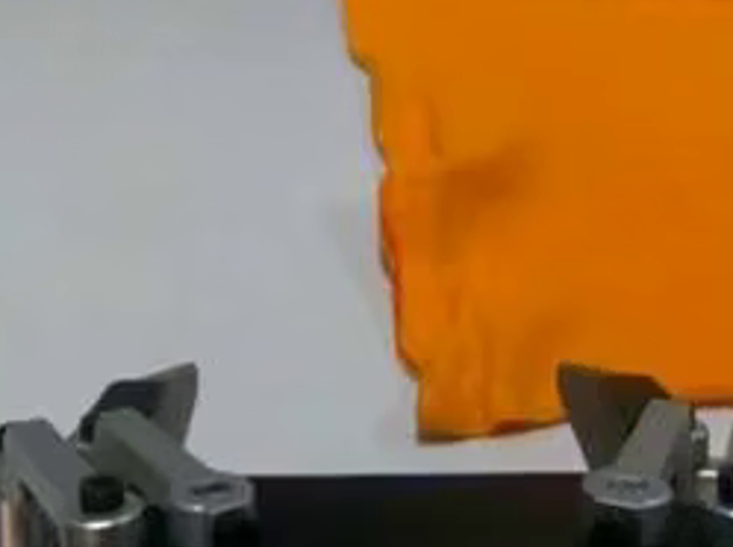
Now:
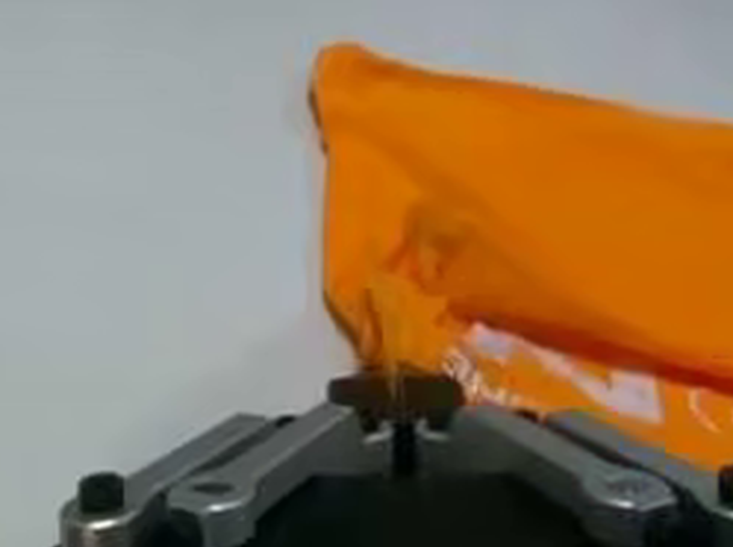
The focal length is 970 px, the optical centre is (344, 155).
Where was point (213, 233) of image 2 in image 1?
[302, 212]
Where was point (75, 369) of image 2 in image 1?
[210, 336]
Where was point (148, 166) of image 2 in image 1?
[233, 161]
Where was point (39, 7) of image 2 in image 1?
[103, 32]
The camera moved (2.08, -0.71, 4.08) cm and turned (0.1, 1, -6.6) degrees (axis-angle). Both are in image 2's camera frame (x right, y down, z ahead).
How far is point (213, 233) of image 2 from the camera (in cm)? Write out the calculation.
Match in image 1: (302, 212)
Lens distortion: small
Corrected for the turn = (302, 212) rotated by (-0.1, -1, 6.6) degrees = (279, 208)
Disparity in x = 279 - 213 = 66 px
Pixels from centre = 279 - 344 = -65 px
Depth = (focal length · move right - pixels from centre · move ahead) / disparity = (970 · 2.08 - (-65) · 4.08) / 66 = (2017.6 - (-265.2)) / 66 = 2282.8 / 66 = 34.6 cm
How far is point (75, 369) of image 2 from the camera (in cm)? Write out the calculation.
Match in image 1: (210, 336)
Lens distortion: small
Corrected for the turn = (210, 336) rotated by (-0.1, -1, 6.6) degrees = (173, 321)
Disparity in x = 173 - 75 = 98 px
Pixels from centre = 173 - 344 = -171 px
Depth = (focal length · move right - pixels from centre · move ahead) / disparity = (970 · 2.08 - (-171) · 4.08) / 98 = (2017.6 - (-697.68)) / 98 = 2715.28 / 98 = 27.7 cm
